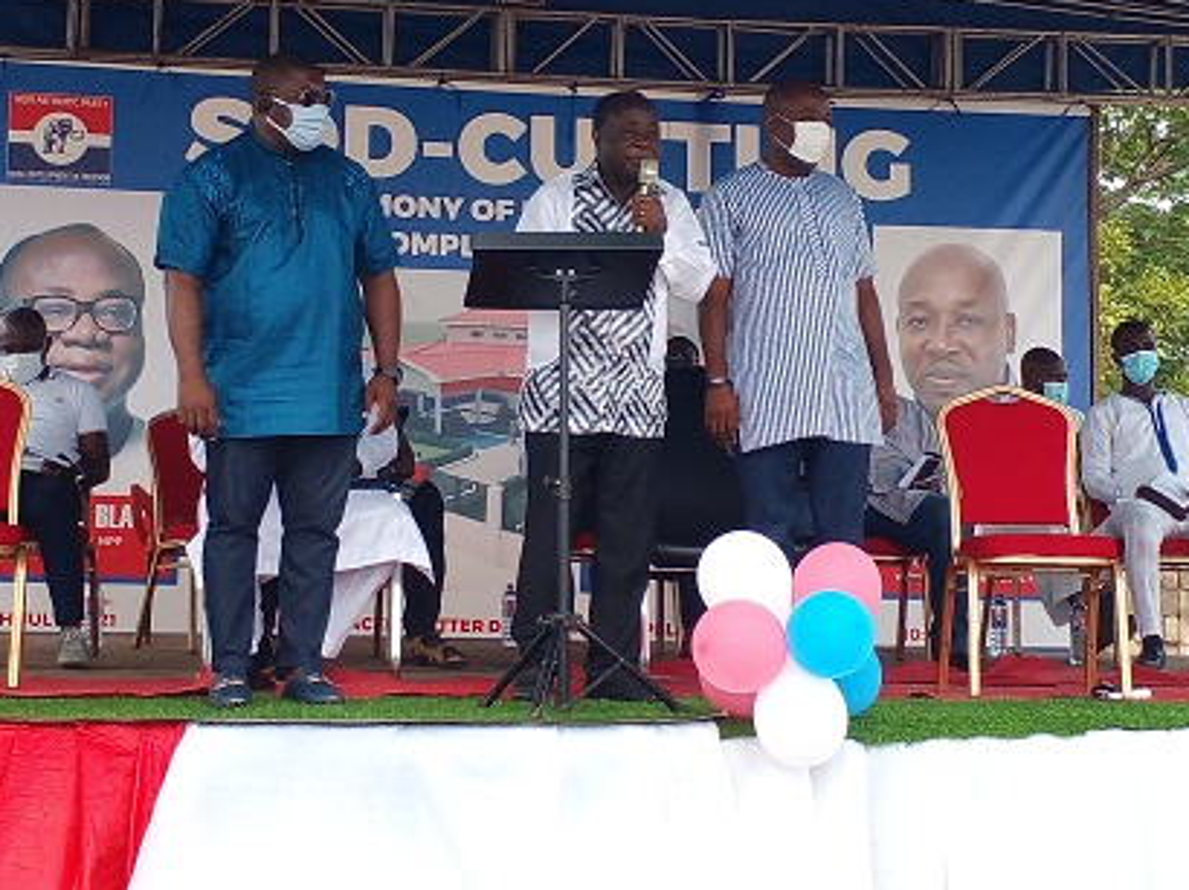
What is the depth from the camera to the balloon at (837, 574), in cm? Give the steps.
Edge pixels: (792, 581), (882, 581)
True size across the line of sight ≈ 21.3 cm
Size in the image = 882 - 792 = 90 px
Focal length ≈ 1980 px
Distance = focal length * true size / size in the image = 1980 * 21.3 / 90 = 468.6 cm
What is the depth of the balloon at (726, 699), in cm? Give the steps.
Edge pixels: (700, 685), (755, 702)
True size across the line of sight ≈ 13.2 cm
Size in the image = sqrt((755 - 700)^2 + (702 - 685)^2) = 58 px
Distance = focal length * true size / size in the image = 1980 * 13.2 / 58 = 450.6 cm
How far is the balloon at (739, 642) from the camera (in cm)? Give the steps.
Edge pixels: (691, 648), (787, 648)
True size across the line of sight ≈ 21.6 cm
Size in the image = 787 - 691 = 96 px
Distance = focal length * true size / size in the image = 1980 * 21.6 / 96 = 445.5 cm
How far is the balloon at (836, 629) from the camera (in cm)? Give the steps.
Edge pixels: (831, 590), (831, 680)
True size across the line of sight ≈ 20.3 cm
Size in the image = 680 - 590 = 90 px
Distance = focal length * true size / size in the image = 1980 * 20.3 / 90 = 446.6 cm
